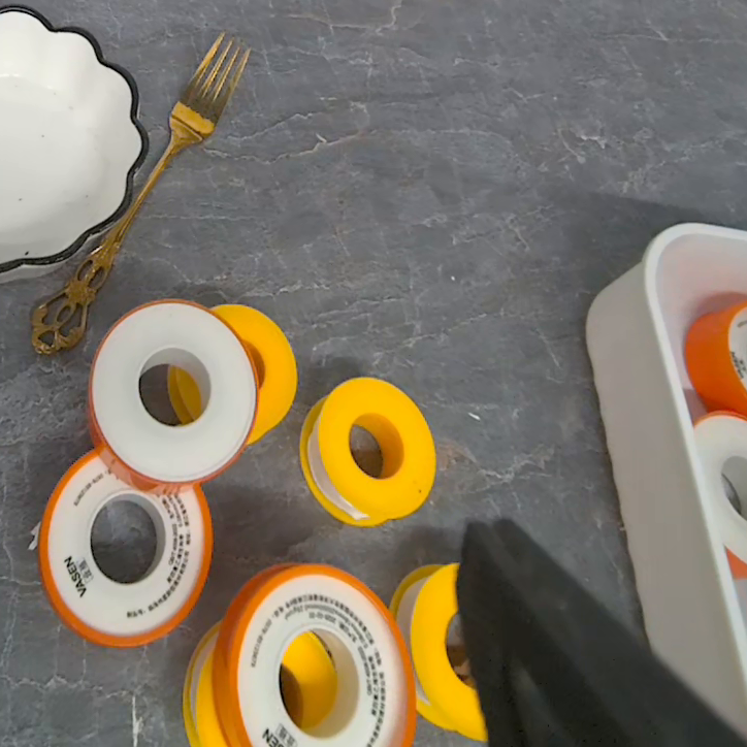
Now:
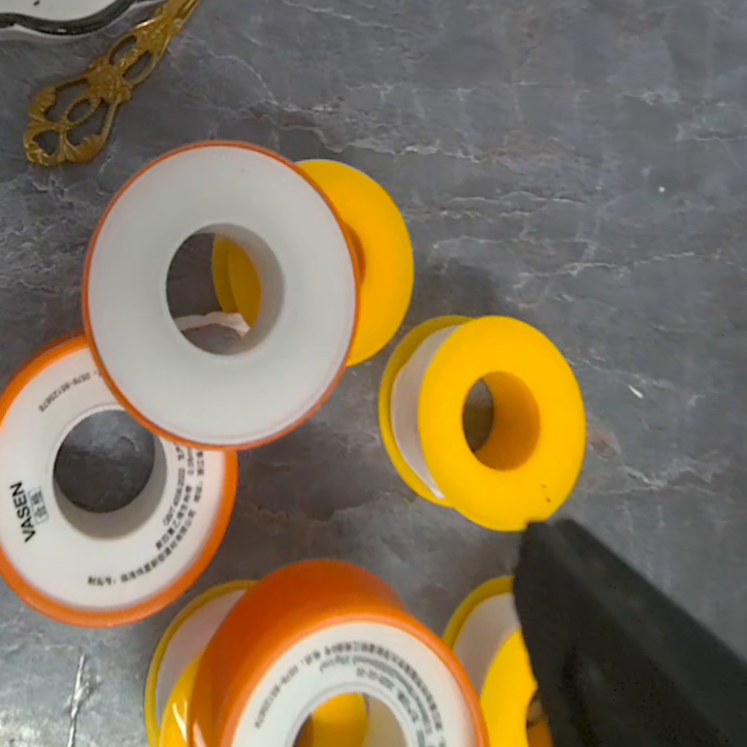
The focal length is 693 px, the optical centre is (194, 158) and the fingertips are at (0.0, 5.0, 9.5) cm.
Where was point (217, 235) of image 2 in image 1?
[167, 365]
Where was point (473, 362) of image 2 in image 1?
[347, 411]
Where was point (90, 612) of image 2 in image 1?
[132, 636]
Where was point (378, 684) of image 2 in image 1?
[325, 621]
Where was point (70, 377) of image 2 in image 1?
[89, 479]
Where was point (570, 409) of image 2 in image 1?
[419, 426]
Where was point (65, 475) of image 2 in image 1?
[99, 560]
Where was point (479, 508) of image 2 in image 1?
[377, 507]
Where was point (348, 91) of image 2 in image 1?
[233, 262]
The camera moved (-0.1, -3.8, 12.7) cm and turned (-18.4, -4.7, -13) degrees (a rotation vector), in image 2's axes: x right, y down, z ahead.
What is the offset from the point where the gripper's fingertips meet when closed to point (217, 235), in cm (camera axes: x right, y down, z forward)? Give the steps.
In image 1: (167, 365)
Lens distortion: small, but non-square pixels can throw off triangulation
Depth ≈ 22.0 cm
Right of the camera = (x - centre x) · depth / focal length = (217 - 194) · 22.0 / 693 = 0.7 cm
Down from the camera = (y - centre y) · depth / focal length = (235 - 158) · 22.0 / 693 = 2.4 cm
Offset = (right, down, depth) - fingertips = (0.7, 2.4, 22.0) - (0.0, 5.0, 9.5) = (0.7, -2.6, 12.5) cm
Between the fingers? no
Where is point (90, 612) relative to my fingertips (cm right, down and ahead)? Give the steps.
In image 1: (132, 636)
Lens distortion: small
With the camera's turn undone = (132, 636) rotated by (18.4, 4.7, 13) degrees = (126, 343)
Shift in y = 343 - 612 = -269 px
Pixels from centre = 343 - 158 = 185 px
Depth = (focal length · move down - pixels from centre · move ahead) / shift = (693 · (-3.8) - 185 · 12.7) / (-269) = (-2633.4 - 2349.5) / (-269) = -4982.9 / (-269) = 18.5 cm
Right of the camera ≈ -2.8 cm
Down from the camera ≈ 11.3 cm
Offset = (right, down, depth) - fingertips = (-2.8, 11.3, 18.5) - (0.0, 5.0, 9.5) = (-2.8, 6.3, 9.0) cm
Between the fingers? no
